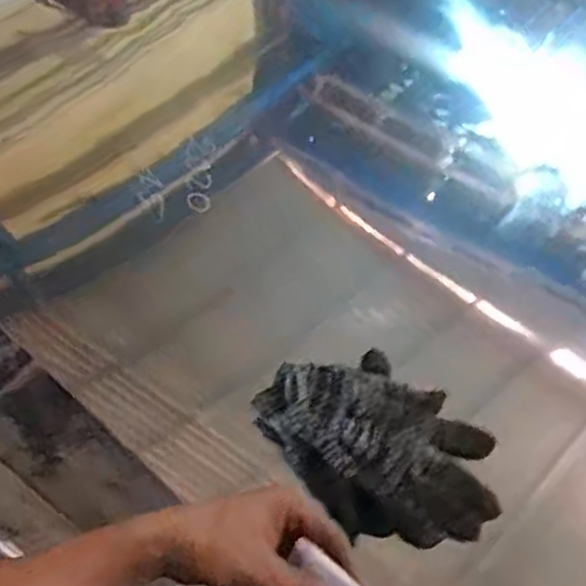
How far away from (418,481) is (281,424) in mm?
141

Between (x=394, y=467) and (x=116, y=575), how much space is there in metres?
0.297

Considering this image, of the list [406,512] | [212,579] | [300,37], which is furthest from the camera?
[300,37]

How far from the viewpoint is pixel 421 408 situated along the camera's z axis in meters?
0.699

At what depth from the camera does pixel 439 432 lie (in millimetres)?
690

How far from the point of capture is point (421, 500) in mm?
660

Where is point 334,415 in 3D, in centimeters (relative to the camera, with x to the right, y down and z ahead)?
(4.0, 11.7, 66.8)

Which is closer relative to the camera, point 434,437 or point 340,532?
point 340,532

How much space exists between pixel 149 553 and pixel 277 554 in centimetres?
8.6

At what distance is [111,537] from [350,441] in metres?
0.266

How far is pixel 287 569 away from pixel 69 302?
5.336ft

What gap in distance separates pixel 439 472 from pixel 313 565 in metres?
0.235

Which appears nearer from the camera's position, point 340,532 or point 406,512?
point 340,532

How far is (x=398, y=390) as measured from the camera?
0.701 meters

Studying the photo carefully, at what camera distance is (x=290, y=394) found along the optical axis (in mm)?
681

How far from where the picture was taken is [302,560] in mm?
481

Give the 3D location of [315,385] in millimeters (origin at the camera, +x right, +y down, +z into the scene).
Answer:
(22, 90, 674)

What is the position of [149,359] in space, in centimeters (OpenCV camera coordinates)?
(-51.8, 24.2, 251.0)

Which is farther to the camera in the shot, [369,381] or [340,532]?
[369,381]

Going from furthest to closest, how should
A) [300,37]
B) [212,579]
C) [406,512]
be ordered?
[300,37] > [406,512] > [212,579]

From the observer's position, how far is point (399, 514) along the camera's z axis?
2.147ft

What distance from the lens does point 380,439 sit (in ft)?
2.203

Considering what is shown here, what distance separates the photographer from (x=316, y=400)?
26.35 inches
